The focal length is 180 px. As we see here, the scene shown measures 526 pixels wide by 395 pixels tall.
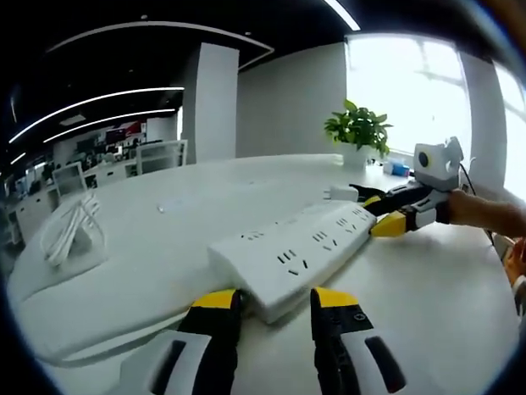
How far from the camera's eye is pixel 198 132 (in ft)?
7.864

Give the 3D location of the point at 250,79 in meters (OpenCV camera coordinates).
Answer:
(-0.273, -2.309, 2.960)

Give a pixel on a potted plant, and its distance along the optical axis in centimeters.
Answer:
(358, 134), 75.3 centimeters

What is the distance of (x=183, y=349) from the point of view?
0.045 meters

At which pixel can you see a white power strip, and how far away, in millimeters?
(289, 257), 126 millimeters

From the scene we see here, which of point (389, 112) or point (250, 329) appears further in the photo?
point (389, 112)

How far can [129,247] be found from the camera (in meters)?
0.179

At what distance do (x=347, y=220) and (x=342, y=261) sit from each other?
0.182 feet

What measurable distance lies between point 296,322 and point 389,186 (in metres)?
0.557

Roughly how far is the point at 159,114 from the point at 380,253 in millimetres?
5562

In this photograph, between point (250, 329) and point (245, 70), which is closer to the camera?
point (250, 329)

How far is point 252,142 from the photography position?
3277 mm

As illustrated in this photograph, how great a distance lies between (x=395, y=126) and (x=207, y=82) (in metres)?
2.642

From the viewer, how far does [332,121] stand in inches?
35.45

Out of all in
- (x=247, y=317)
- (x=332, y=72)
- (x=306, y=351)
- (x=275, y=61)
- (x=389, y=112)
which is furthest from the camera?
(x=275, y=61)

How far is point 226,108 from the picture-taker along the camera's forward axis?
2.544m

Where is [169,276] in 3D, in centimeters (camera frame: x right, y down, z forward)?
(-9.0, 7.4, 14.3)

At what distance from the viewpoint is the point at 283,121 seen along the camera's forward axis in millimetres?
2697

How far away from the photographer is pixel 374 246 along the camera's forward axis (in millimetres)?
186
